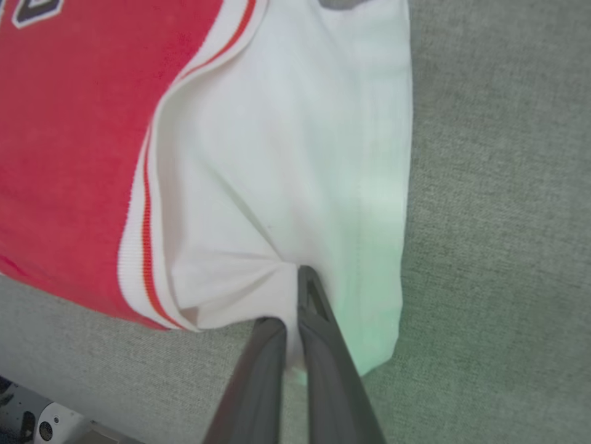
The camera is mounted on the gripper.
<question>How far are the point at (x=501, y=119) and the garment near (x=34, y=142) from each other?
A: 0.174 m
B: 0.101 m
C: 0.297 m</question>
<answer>A: 0.174 m</answer>
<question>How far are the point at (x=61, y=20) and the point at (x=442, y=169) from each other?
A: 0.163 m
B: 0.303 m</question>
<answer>A: 0.163 m</answer>
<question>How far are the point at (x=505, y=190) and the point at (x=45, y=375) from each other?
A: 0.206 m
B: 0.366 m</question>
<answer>A: 0.206 m</answer>
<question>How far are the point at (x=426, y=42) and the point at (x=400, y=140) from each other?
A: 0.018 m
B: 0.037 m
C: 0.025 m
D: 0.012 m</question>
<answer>B: 0.037 m</answer>
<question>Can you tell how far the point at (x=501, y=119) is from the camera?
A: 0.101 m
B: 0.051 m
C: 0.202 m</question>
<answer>A: 0.101 m</answer>
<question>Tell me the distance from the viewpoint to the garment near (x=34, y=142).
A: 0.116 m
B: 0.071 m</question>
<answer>A: 0.116 m</answer>
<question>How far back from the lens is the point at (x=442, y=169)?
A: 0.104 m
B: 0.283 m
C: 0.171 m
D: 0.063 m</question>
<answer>A: 0.104 m</answer>
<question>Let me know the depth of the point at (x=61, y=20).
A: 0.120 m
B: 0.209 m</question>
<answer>A: 0.120 m</answer>
